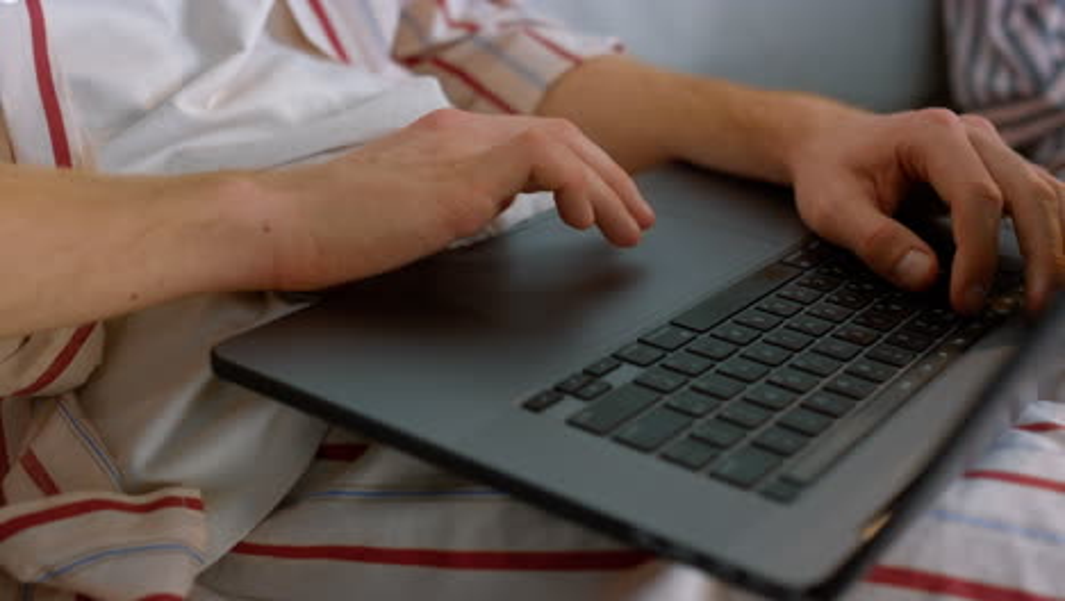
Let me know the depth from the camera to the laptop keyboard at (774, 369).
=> Around 76.0 centimeters
